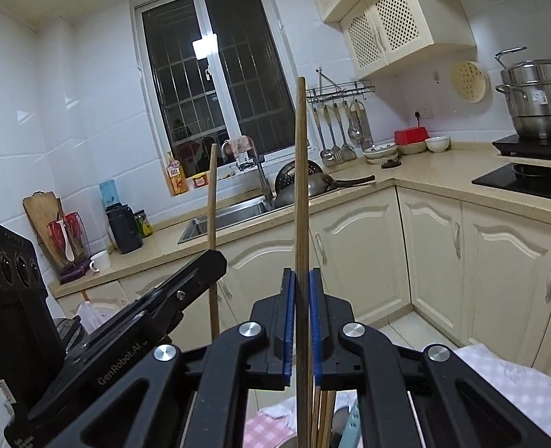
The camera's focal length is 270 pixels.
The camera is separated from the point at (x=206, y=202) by 1614 mm.
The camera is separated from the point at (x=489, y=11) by 642 mm.
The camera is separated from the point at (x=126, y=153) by 1427 mm.
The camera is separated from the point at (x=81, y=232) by 1232 mm.
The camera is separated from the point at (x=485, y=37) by 749 mm.
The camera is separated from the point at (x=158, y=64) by 1424 mm.
